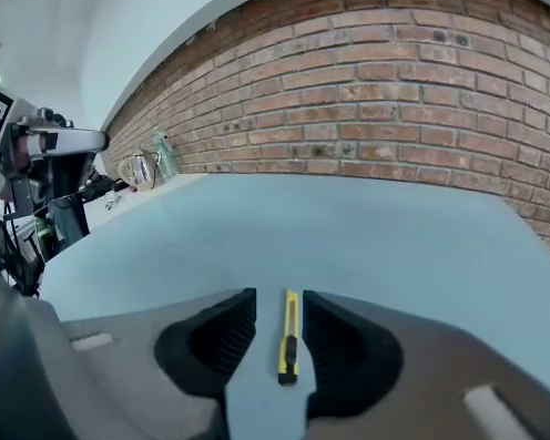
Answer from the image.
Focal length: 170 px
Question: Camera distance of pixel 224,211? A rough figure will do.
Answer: 43 cm

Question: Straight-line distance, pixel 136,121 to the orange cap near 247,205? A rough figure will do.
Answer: no orange cap in view

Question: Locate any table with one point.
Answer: 385,229

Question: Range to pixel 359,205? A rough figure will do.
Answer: 35 cm

